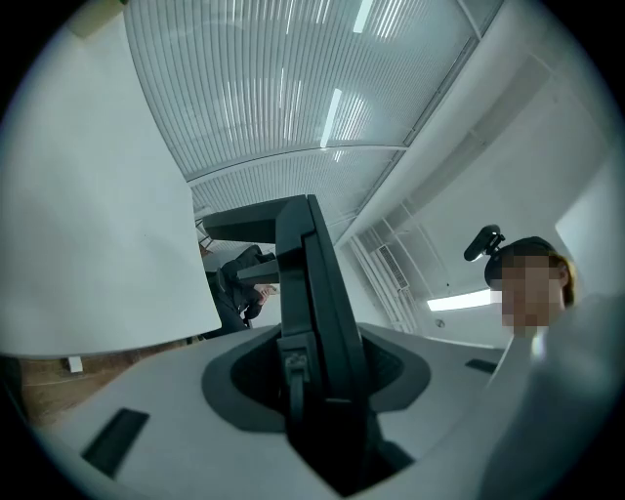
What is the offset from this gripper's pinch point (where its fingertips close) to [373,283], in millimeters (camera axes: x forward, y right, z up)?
(2454, 1127, -565)

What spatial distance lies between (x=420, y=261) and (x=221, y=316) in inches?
110.65

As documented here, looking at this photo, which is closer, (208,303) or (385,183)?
(208,303)

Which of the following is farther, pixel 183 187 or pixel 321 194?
pixel 321 194

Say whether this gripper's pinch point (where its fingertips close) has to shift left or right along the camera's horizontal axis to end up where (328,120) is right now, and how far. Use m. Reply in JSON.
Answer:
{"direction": "right", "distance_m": 0.073}

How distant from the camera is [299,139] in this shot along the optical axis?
613mm

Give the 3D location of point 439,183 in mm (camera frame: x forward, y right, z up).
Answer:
(1588, 1807, 949)

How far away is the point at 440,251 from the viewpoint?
1.82 m

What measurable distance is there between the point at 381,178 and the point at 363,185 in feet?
0.76

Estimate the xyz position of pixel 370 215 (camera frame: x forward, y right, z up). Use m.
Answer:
(2.142, 0.901, 0.536)

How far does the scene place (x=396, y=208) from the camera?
7.636 ft

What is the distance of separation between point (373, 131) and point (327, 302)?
107.9 centimetres

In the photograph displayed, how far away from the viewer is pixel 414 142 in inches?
35.41

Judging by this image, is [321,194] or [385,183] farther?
[385,183]

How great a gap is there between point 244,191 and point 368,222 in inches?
85.68

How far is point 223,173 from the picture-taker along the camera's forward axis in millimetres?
551

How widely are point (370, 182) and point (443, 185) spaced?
130.6 centimetres

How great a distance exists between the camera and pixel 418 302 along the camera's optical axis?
2.34 meters

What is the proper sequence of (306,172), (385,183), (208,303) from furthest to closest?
(385,183) > (306,172) > (208,303)

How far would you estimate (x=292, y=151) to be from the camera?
642 mm

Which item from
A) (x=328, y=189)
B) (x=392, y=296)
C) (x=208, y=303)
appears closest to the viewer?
(x=208, y=303)

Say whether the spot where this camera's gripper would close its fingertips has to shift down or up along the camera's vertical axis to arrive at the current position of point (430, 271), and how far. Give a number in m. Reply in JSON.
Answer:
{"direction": "down", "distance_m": 0.312}

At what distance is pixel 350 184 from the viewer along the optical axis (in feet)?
3.92

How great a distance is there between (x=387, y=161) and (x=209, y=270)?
1861mm

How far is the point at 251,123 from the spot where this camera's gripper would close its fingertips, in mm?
688

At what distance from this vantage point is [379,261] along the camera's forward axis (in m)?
2.49

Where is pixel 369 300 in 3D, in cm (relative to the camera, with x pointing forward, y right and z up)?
(274.3, 115.0, -100.0)
